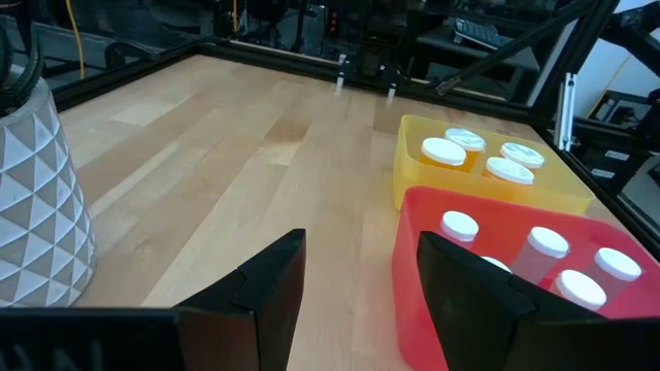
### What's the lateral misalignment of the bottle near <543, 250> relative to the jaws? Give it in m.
0.144 m right or so.

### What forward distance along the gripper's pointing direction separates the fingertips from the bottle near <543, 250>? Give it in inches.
The bottle near <543, 250>: 4.6 in.

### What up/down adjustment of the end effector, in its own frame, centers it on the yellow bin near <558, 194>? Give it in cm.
Move the gripper 5.3 cm down.

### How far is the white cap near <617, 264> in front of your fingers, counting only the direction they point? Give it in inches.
4.3 in more.

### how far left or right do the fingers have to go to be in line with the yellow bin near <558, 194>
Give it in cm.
Estimate: 19.8 cm right.

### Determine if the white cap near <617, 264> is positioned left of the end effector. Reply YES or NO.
NO.

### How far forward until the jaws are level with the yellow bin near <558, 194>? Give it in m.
0.190 m forward.

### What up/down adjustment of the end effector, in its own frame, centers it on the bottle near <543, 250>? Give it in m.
It's 0.070 m down.

